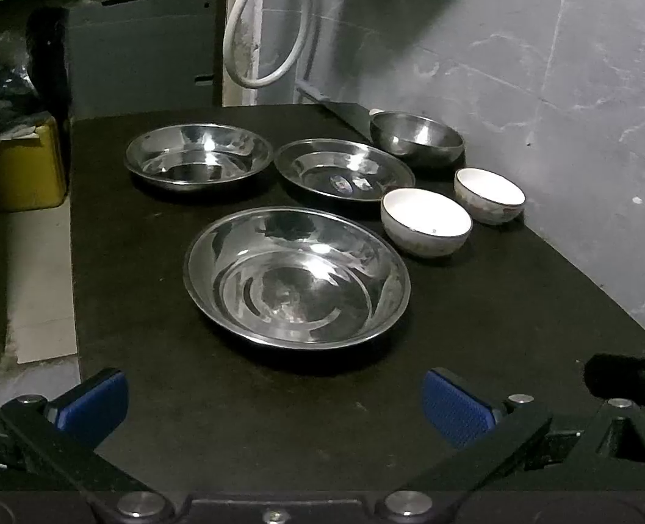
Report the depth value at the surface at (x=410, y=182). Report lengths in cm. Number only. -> 48.8
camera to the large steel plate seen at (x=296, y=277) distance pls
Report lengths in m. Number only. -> 0.345
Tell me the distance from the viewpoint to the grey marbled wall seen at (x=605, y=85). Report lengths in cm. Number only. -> 37.0
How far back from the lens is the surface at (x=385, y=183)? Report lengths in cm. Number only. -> 51.2
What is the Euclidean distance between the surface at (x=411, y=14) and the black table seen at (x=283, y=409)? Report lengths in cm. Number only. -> 59.4
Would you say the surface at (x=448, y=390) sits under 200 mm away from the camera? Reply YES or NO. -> YES
